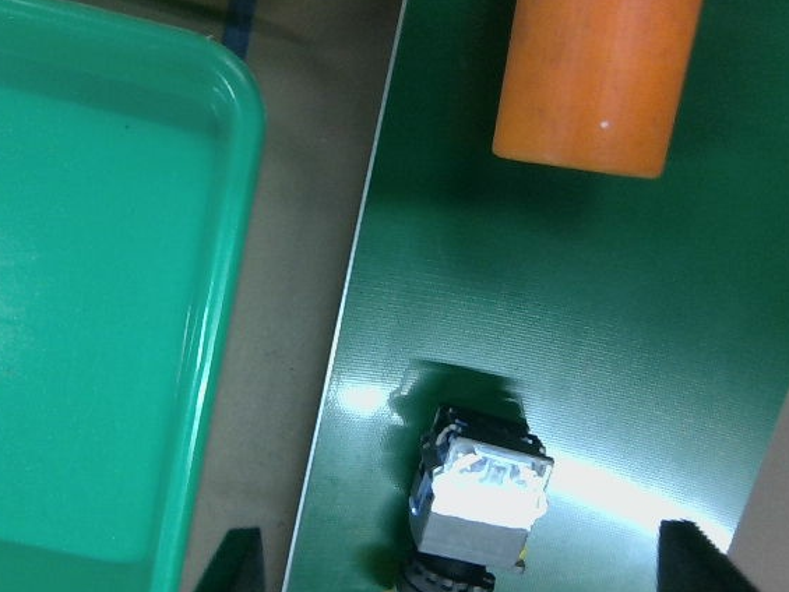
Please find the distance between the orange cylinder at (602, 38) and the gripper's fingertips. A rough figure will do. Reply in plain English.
Right now, the orange cylinder at (602, 38) is 5 in from the gripper tips.
